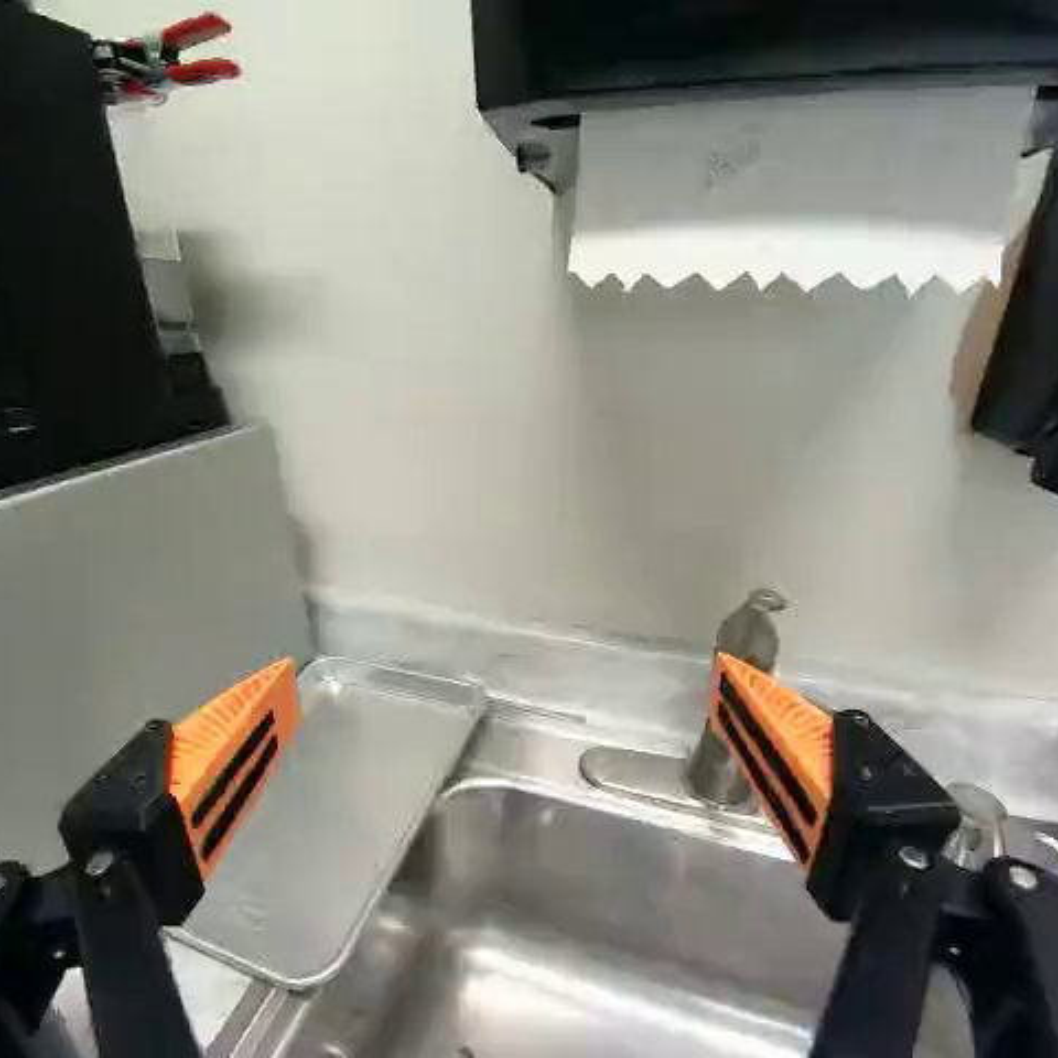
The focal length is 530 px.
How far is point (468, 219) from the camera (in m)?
0.464
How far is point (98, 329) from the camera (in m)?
0.396
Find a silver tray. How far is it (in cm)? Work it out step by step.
Pixel: (353, 807)
Endpoints: (255, 976), (400, 673)
Apparent size = sqrt((400 - 255)^2 + (976 - 673)^2) = 336 px
Real size ≈ 32.1 cm
Distance = focal length * real size / apparent size = 530 * 32.1 / 336 = 50.6 cm
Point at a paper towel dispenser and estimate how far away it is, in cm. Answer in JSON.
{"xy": [768, 49], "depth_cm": 21.1}
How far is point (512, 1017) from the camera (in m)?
0.510
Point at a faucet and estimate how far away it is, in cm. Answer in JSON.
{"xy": [750, 633], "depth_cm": 42.3}
